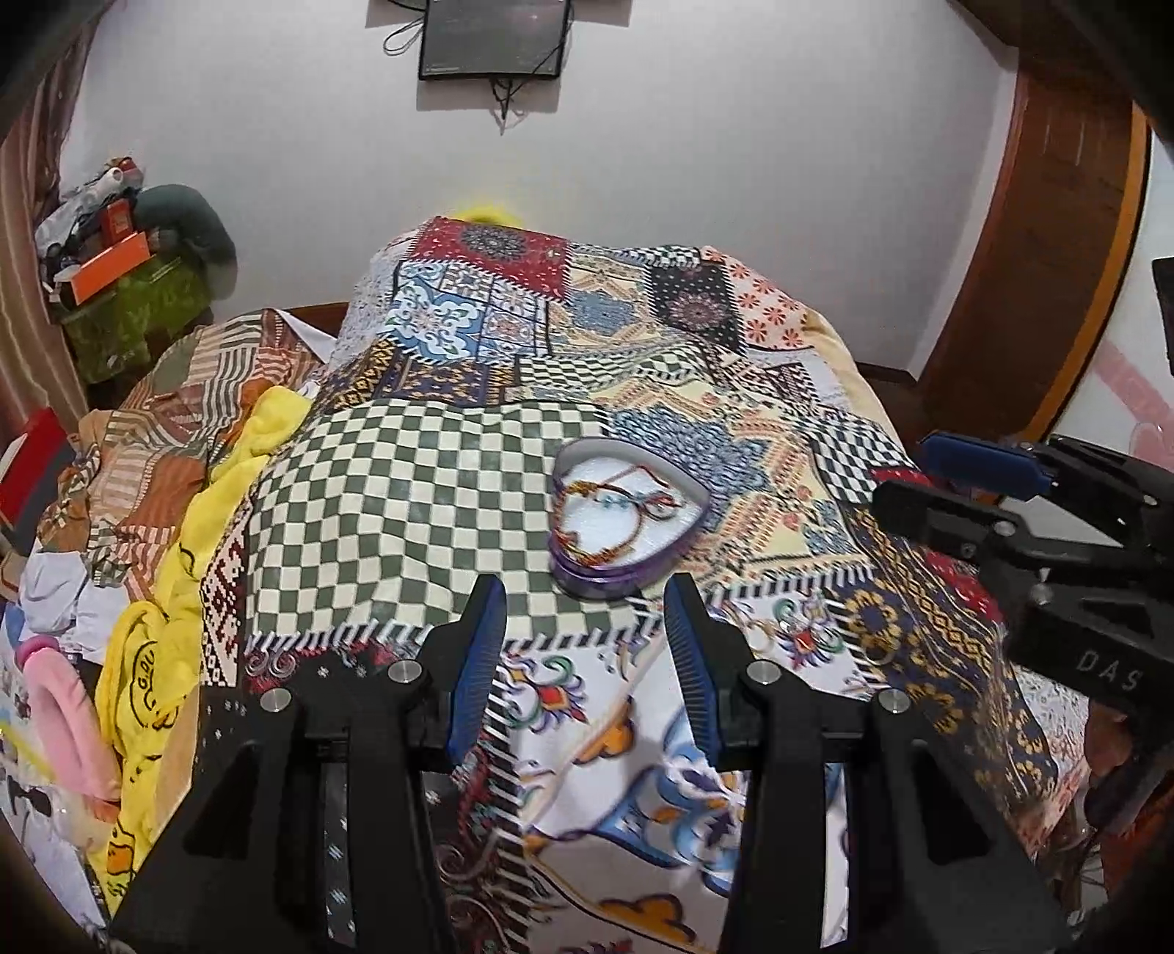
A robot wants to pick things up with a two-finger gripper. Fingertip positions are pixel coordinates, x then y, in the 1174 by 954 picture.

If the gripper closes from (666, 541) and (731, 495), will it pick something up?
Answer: No

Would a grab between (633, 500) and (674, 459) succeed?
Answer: Yes

